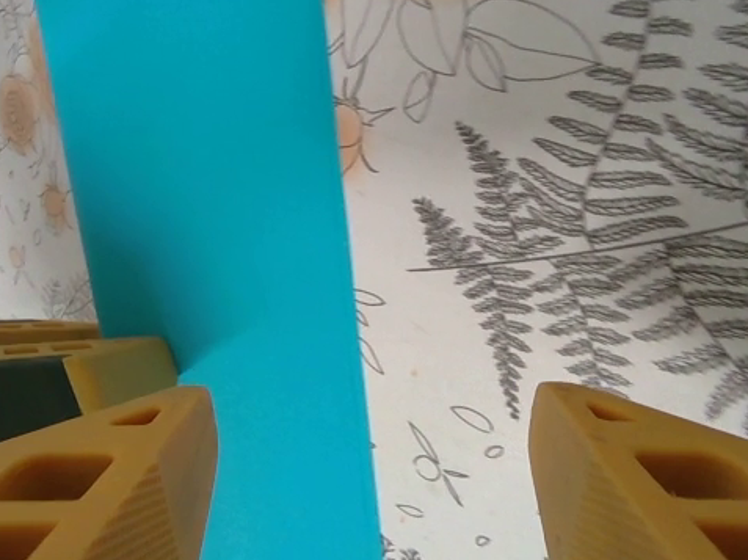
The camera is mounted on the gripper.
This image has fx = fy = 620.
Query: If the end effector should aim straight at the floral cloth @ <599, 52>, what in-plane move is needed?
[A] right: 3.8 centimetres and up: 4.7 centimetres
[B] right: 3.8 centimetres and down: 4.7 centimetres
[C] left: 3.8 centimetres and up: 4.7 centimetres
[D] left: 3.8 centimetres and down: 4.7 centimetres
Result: [A]
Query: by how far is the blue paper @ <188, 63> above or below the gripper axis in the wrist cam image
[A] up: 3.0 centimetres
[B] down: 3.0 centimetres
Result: [A]
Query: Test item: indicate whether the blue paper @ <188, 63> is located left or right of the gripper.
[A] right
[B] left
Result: [B]
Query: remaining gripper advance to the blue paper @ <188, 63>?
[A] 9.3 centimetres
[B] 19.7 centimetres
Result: [A]
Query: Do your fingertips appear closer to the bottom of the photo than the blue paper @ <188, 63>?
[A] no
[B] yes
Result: [B]
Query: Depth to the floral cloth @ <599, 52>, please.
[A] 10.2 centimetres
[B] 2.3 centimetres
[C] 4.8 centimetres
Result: [A]
